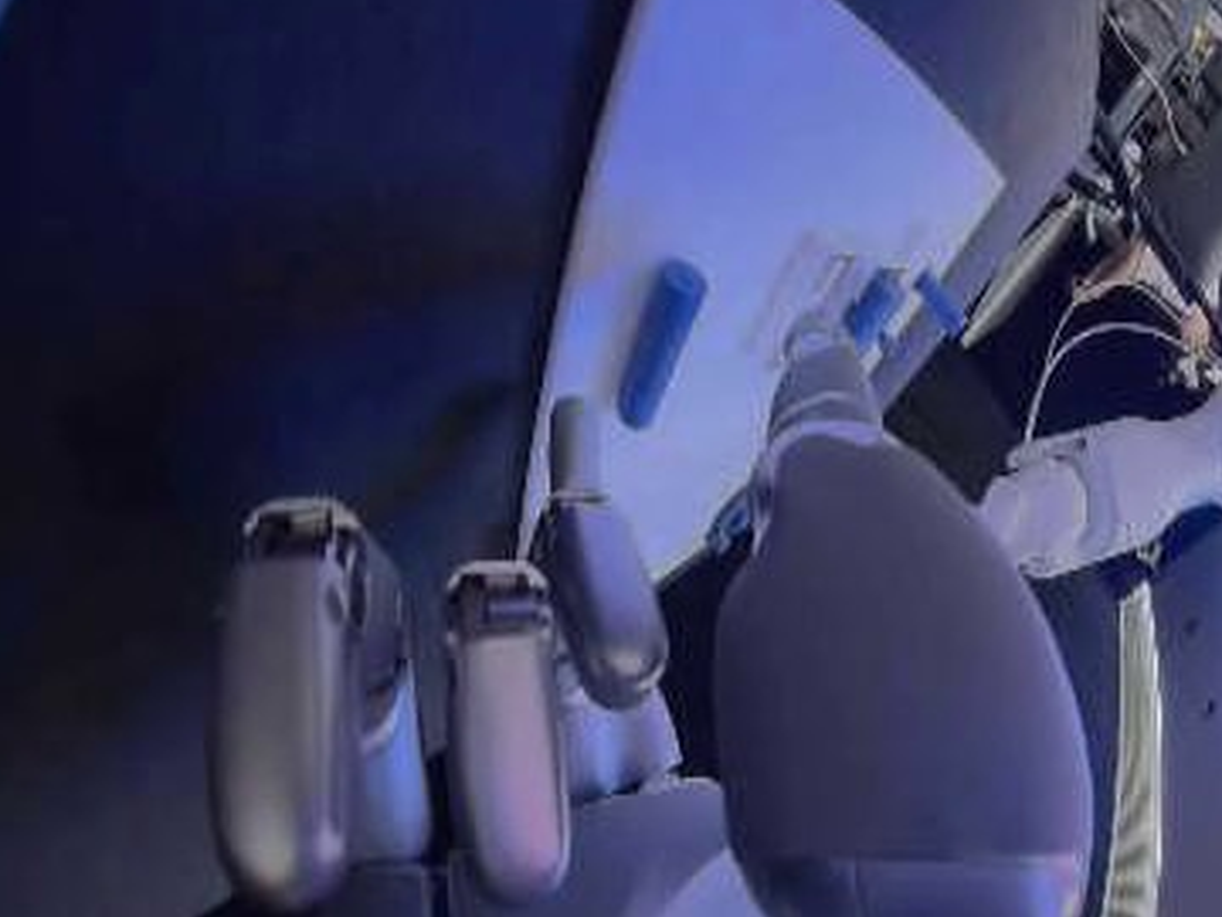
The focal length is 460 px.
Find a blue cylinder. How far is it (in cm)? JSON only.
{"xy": [673, 303], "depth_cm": 12.2}
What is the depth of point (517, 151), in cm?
7.7
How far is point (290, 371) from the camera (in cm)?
7.4
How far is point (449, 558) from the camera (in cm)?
16.7
